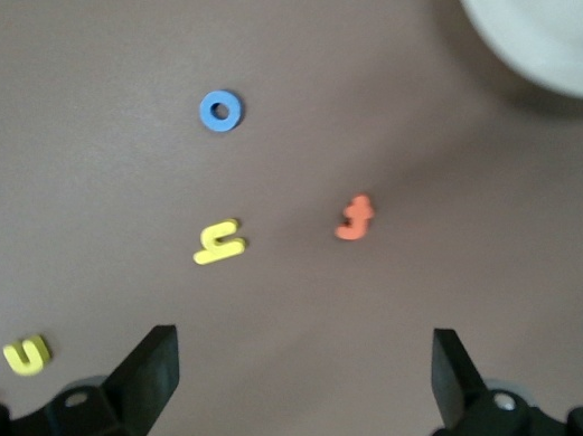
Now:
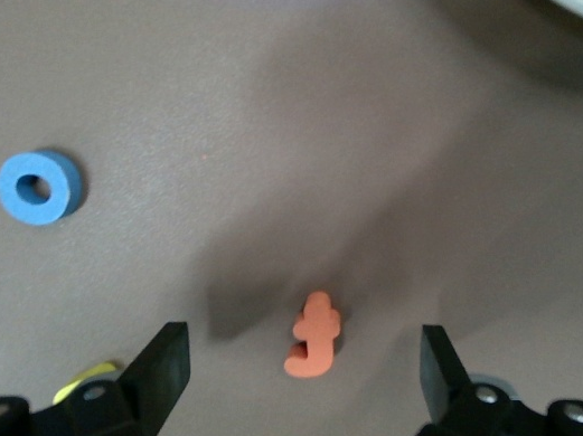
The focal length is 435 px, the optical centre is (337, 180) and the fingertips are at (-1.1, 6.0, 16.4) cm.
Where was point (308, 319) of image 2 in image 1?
[354, 207]
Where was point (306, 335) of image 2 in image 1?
[352, 215]
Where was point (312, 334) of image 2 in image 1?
[356, 216]
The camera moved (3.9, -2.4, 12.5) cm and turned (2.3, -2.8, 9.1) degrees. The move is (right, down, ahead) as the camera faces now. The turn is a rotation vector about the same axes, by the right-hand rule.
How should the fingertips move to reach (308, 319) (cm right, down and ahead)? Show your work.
Same point in image 1: (354, 207)
Lens distortion: small
Without the rotation = (354, 207) rotated by (-2.3, 2.8, -9.1) degrees = (381, 220)
Parallax in y = 220 − 319 = -99 px
Pixels from centre = 220 − 180 = 40 px
Depth = (focal length × move down − pixels from centre × move ahead) ÷ parallax = (435 × (-2.4) − 40 × 12.5) ÷ (-99) = (-1044 − 500) ÷ (-99) = -1544 ÷ (-99) = 15.6 cm
Right of the camera = (x − centre x) × depth ÷ focal length = (308 − 337) × 15.6 ÷ 435 = -1.0 cm
Down from the camera = (y − centre y) × depth ÷ focal length = (319 − 180) × 15.6 ÷ 435 = 5.0 cm
From the fingertips = (right, down, depth) − fingertips = (-1.0, 5.0, 15.6) − (-1.1, 6.0, 16.4) = (0.1, -1.0, -0.8) cm
Between the fingers? maybe
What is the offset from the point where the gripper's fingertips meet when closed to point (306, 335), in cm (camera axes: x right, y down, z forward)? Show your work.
Same point in image 1: (352, 215)
Lens distortion: small
Without the rotation = (352, 215) rotated by (-2.3, 2.8, -9.1) degrees = (380, 228)
Parallax in y = 228 − 335 = -107 px
Pixels from centre = 228 − 180 = 48 px
Depth = (focal length × move down − pixels from centre × move ahead) ÷ parallax = (435 × (-2.4) − 48 × 12.5) ÷ (-107) = (-1044 − 600) ÷ (-107) = -1644 ÷ (-107) = 15.4 cm
Right of the camera = (x − centre x) × depth ÷ focal length = (306 − 337) × 15.4 ÷ 435 = -1.1 cm
Down from the camera = (y − centre y) × depth ÷ focal length = (335 − 180) × 15.4 ÷ 435 = 5.5 cm
From the fingertips = (right, down, depth) − fingertips = (-1.1, 5.5, 15.4) − (-1.1, 6.0, 16.4) = (0.0, -0.5, -1.0) cm
Between the fingers? yes
